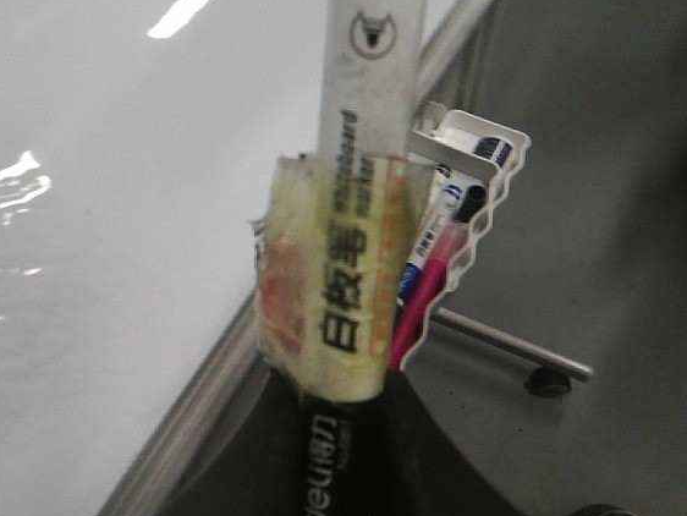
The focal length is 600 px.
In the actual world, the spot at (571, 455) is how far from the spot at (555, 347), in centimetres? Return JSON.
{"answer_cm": 19.4}
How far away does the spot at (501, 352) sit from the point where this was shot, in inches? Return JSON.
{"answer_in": 44.9}
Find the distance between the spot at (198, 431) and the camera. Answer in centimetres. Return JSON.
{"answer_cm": 24.6}
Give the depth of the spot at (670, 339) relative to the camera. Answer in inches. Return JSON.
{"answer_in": 45.8}
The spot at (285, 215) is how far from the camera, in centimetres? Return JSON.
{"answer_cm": 9.8}
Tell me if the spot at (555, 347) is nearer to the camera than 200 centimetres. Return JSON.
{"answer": true}
